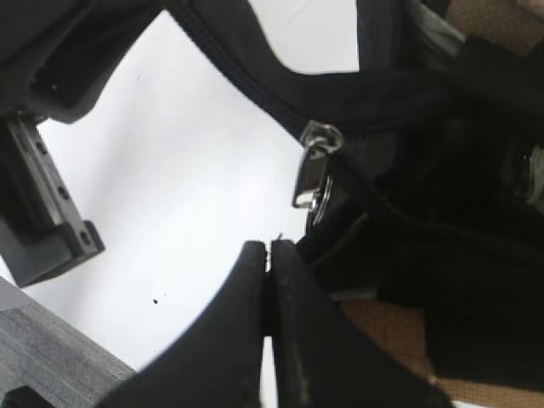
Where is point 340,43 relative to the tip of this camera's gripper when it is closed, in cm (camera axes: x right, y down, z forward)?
(5.4, -14.0, 20.8)

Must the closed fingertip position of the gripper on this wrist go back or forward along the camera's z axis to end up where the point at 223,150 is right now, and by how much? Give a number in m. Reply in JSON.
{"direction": "forward", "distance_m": 0.255}

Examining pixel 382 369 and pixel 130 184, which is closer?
pixel 382 369

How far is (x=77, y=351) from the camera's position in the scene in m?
1.375

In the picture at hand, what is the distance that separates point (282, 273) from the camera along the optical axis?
0.097 metres

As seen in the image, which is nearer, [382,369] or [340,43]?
[382,369]

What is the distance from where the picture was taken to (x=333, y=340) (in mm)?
72

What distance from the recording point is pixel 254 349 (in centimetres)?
7.0

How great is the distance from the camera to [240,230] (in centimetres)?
37.0

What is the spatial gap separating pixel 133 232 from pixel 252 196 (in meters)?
0.138

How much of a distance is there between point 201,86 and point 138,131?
0.268 feet

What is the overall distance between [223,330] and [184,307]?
0.343m

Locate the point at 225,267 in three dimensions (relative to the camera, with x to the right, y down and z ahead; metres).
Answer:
(-0.043, 0.071, 0.377)

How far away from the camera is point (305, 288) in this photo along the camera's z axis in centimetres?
9.0

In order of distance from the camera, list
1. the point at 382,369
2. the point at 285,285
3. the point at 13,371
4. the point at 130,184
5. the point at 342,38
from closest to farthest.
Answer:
the point at 382,369
the point at 285,285
the point at 342,38
the point at 130,184
the point at 13,371

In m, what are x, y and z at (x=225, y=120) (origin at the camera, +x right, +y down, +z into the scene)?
(-0.043, -0.062, 0.375)

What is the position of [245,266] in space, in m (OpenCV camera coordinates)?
(-0.007, 0.019, 0.100)

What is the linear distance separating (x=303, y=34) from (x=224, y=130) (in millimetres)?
106

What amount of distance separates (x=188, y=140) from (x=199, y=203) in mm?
60

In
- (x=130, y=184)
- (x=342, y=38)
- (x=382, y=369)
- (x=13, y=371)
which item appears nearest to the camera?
(x=382, y=369)

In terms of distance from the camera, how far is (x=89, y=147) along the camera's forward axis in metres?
0.440

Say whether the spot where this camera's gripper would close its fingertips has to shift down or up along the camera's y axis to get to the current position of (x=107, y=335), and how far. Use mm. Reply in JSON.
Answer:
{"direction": "down", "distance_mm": 127}

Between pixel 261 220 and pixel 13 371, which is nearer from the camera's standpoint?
pixel 261 220

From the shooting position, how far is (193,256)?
1.283 feet

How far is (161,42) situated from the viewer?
399mm

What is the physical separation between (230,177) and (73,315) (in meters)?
0.246

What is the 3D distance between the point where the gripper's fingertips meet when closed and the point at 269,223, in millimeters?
238
